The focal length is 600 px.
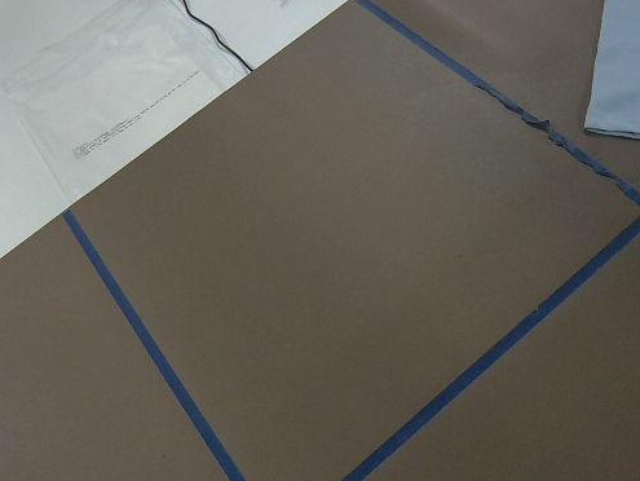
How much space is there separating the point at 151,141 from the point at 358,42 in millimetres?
312

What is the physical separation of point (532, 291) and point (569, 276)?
0.109 ft

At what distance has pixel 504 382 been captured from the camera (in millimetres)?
462

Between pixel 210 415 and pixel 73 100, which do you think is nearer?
pixel 210 415

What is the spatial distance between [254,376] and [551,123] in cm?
35.5

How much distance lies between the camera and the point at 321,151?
0.601m

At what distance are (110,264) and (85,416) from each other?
0.483 feet

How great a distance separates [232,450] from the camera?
1.589 ft

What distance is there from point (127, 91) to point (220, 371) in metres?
0.501

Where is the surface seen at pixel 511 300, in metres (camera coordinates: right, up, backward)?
(0.157, -0.049, -0.490)

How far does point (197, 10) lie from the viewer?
35.38 inches

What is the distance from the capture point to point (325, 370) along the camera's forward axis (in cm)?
49.8

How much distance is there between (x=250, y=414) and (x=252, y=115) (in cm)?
31.3

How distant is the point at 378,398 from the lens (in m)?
0.478

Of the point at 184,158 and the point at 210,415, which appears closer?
the point at 210,415

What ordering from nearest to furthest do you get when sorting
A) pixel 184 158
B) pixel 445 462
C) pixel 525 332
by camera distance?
pixel 445 462, pixel 525 332, pixel 184 158

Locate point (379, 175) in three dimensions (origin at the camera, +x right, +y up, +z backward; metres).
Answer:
(0.057, 0.062, -0.574)

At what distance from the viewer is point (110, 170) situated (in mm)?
794

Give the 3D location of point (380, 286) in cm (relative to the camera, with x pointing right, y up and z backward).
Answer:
(5.3, -4.0, -52.2)

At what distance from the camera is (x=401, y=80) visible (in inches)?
24.41

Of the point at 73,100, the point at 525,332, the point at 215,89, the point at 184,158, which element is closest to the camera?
the point at 525,332

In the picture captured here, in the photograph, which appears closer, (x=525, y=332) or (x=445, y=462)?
(x=445, y=462)

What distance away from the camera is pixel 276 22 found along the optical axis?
2.792 ft
